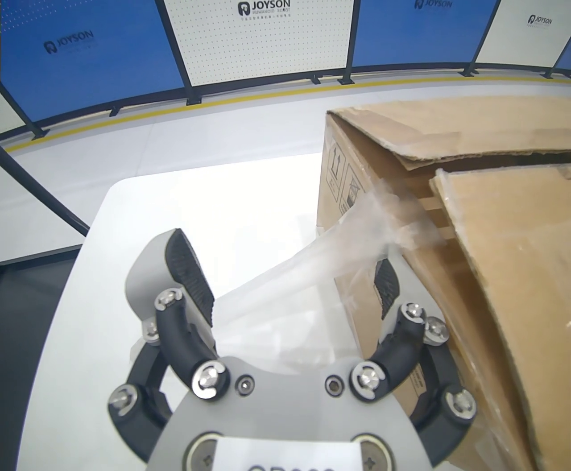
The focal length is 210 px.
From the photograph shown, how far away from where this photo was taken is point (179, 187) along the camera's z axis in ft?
1.198

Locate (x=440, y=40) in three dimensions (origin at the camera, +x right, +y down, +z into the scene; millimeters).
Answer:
(1467, -1920, 1898)

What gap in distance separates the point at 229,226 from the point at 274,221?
0.224 ft

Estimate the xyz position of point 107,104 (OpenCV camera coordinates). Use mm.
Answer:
(-1639, -1175, 1786)

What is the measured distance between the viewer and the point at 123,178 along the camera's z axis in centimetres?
133.8

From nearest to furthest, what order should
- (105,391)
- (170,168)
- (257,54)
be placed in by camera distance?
(105,391), (170,168), (257,54)

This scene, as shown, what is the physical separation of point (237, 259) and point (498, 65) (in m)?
3.689

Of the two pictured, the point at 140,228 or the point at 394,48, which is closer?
the point at 140,228

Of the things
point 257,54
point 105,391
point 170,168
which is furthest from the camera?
point 257,54

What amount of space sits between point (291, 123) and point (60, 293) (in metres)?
1.678

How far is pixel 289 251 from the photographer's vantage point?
11.52 inches

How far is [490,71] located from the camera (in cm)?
223.4

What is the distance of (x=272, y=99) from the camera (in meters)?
1.906

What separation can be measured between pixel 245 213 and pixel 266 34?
2.098m

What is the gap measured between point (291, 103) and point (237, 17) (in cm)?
74.1

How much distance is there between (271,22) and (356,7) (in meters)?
0.719

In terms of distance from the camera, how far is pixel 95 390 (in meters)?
0.201

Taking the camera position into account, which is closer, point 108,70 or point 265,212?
point 265,212

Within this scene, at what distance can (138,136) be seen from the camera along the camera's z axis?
1.624 metres

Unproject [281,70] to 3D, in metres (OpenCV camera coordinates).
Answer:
(-0.086, -1.517, 1.895)

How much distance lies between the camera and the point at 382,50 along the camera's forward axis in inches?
75.09

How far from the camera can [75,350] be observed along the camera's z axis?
0.222 metres

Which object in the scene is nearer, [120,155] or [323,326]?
[323,326]
